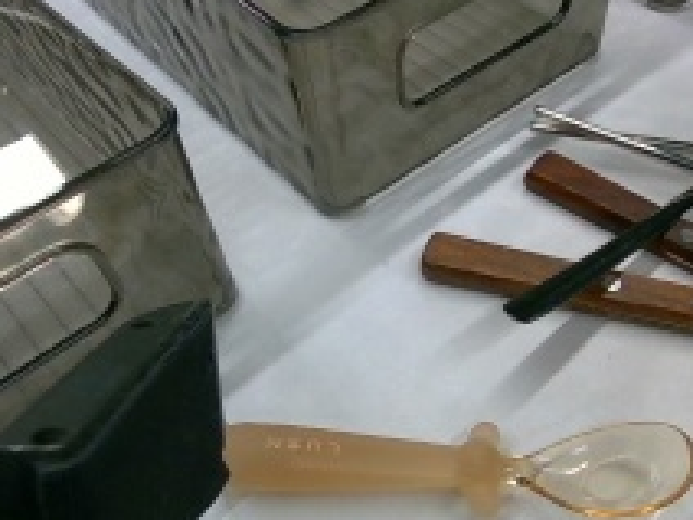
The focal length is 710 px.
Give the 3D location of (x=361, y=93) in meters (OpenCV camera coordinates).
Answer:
(0.005, -0.052, 0.225)

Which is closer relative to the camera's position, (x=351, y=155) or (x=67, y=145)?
(x=351, y=155)

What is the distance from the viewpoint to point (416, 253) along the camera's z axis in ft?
0.805

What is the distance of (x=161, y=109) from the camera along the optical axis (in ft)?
0.615

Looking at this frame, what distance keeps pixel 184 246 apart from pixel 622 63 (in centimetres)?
20.4

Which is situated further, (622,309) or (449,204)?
(449,204)

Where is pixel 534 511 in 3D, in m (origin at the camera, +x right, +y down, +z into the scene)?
(0.050, 0.067, 0.183)

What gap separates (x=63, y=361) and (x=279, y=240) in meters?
0.084

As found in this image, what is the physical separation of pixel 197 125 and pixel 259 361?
4.76 inches

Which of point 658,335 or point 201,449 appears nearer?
point 201,449

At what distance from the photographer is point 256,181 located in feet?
0.912

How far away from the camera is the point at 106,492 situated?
0.068m

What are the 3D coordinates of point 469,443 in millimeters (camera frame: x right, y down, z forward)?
(34, 50, 189)

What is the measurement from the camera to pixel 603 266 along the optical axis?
0.208m

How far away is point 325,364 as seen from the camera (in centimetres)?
22.1

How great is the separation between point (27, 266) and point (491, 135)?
0.571ft

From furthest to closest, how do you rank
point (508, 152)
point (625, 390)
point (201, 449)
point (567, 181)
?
point (508, 152)
point (567, 181)
point (625, 390)
point (201, 449)

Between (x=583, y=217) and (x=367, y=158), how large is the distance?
78 millimetres

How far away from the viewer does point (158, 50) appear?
316 mm

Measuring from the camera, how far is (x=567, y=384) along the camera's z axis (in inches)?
8.08

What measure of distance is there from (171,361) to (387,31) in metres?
0.157

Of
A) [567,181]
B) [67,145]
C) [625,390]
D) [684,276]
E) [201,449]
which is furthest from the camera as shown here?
[67,145]

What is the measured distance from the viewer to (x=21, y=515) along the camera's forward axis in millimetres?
67
